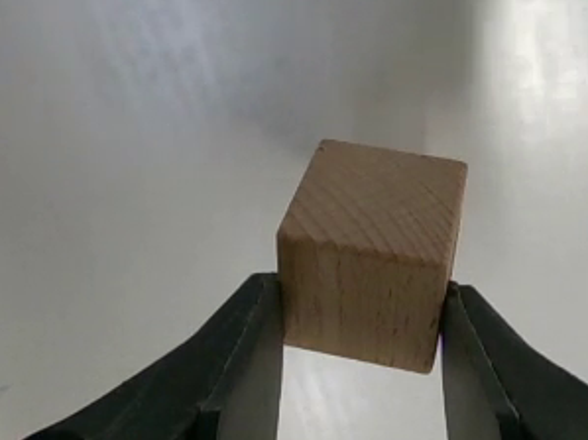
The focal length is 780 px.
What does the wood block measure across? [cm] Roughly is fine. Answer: About 3 cm across.
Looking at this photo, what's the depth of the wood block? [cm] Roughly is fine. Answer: Roughly 13 cm.
